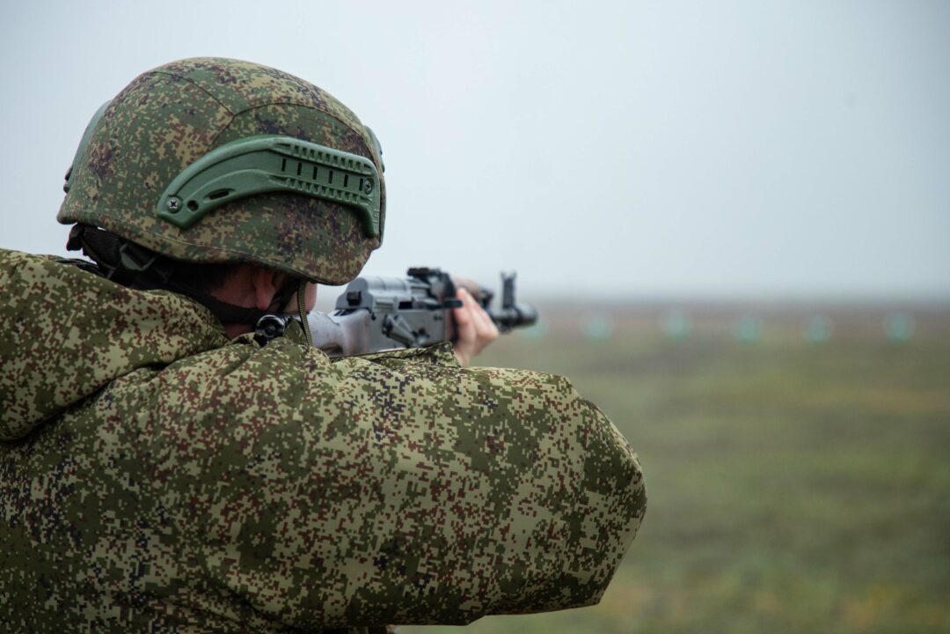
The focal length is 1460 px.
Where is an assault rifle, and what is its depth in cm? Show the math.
Position in the image: (405, 313)
Edges: (310, 325), (533, 306)
Apparent size = √((533 - 310)² + (325 - 306)²) = 224 px
Physical size ≈ 24.7 cm
Depth = focal length × physical size / apparent size = 1460 × 24.7 / 224 = 161.0 cm
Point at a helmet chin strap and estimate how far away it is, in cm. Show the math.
Position in the image: (159, 277)
Edges: (69, 243), (306, 321)
Apparent size = √((306 - 69)² + (321 - 243)²) = 250 px
Physical size ≈ 18.9 cm
Depth = focal length × physical size / apparent size = 1460 × 18.9 / 250 = 110.4 cm
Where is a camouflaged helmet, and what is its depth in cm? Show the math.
Position in the image: (230, 172)
Edges: (80, 143), (384, 201)
Apparent size = √((384 - 80)² + (201 - 143)²) = 309 px
Physical size ≈ 23.4 cm
Depth = focal length × physical size / apparent size = 1460 × 23.4 / 309 = 110.6 cm
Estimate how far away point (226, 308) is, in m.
1.12
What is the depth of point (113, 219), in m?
1.09
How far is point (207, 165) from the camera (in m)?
1.08
